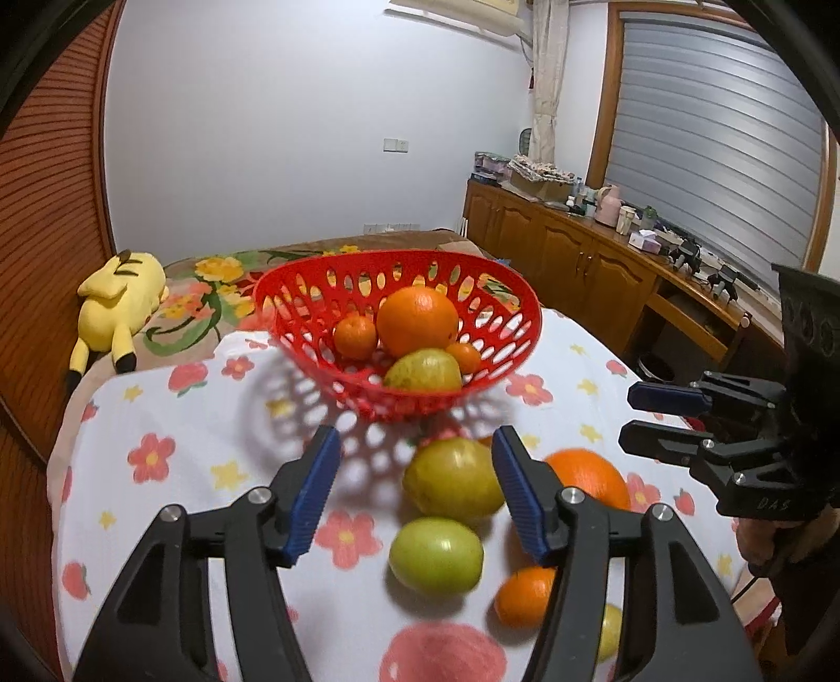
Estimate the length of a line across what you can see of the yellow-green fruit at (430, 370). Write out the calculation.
Real size: about 5.8 cm
Edge pixels: (388, 370), (459, 370)
Size in pixels = 459 - 388 = 71 px
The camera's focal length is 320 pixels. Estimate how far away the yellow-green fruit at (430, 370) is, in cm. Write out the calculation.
Depth = focal length * real size / size in pixels = 320 * 5.8 / 71 = 26.1 cm
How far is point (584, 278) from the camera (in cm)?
144.4
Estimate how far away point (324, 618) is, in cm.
13.8
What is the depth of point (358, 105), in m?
1.541
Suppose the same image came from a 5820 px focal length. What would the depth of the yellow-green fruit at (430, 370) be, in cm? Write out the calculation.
Depth = focal length * real size / size in pixels = 5820 * 5.8 / 71 = 475.4 cm
